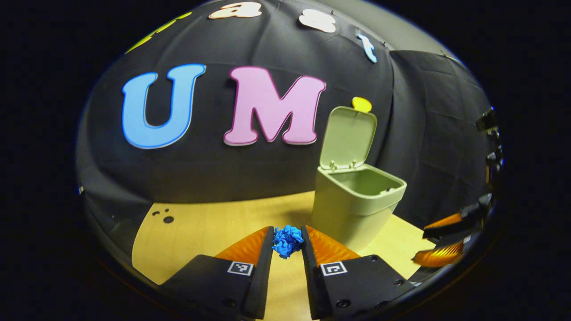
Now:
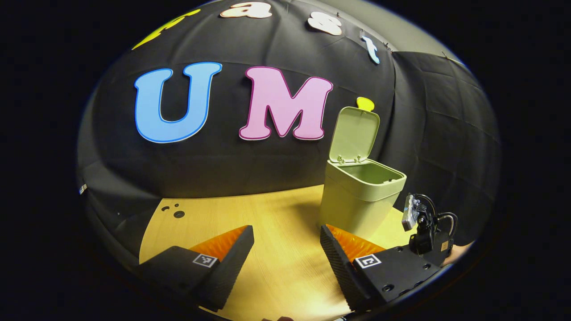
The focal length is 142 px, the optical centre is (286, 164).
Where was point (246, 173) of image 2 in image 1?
[233, 179]
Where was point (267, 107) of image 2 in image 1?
[254, 109]
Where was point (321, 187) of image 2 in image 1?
[312, 194]
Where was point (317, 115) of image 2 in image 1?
[308, 117]
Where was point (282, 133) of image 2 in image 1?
[270, 138]
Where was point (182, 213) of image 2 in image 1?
[171, 218]
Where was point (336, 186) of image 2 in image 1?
[327, 194]
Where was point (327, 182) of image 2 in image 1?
[318, 190]
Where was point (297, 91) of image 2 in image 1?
[286, 92]
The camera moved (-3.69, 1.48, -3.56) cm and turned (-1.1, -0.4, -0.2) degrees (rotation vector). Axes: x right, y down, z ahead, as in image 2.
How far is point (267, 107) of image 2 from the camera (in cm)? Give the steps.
Same point in image 1: (254, 109)
Lens distortion: too large to triangulate
Depth ≈ 46.2 cm
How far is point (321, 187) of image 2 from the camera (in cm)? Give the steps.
Same point in image 1: (312, 194)
Lens distortion: small
With the camera's turn undone = (312, 194) rotated by (1.1, 0.4, 0.2) degrees = (313, 191)
Shift in x = 313 - 321 = -8 px, too small to triangulate
Depth ≈ 77.8 cm
